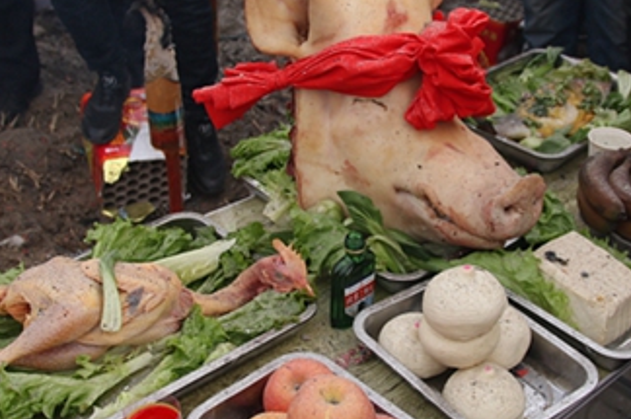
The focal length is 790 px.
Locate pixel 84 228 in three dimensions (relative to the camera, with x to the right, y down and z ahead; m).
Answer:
(-1.26, 0.10, 4.47)

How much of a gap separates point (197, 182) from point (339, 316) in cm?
241

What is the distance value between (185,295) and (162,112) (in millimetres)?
1502

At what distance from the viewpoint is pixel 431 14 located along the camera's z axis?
2.83m

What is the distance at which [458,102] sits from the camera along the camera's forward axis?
2.60 m

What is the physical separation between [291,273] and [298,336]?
0.20 meters

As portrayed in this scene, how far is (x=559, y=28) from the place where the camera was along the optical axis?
16.4ft

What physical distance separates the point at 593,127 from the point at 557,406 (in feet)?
5.47

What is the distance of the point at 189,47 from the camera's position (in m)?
4.37

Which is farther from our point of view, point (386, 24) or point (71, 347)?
point (386, 24)

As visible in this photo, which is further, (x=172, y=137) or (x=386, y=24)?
(x=172, y=137)

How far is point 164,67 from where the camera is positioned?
3644 millimetres

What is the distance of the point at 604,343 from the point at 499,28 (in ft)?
10.6

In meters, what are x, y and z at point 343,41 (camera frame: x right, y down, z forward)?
(0.09, -0.55, 2.59)

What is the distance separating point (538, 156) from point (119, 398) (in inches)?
77.2

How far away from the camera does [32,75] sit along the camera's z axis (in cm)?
530

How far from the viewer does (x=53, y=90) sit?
558 centimetres

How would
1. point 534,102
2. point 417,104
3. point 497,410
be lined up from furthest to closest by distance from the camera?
point 534,102 > point 417,104 > point 497,410

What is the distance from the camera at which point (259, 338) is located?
2331 millimetres

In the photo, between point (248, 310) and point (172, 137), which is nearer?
point (248, 310)

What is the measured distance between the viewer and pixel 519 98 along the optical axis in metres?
3.77

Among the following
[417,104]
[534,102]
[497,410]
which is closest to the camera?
[497,410]

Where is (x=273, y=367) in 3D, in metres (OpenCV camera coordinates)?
(-0.11, 0.43, 2.18)
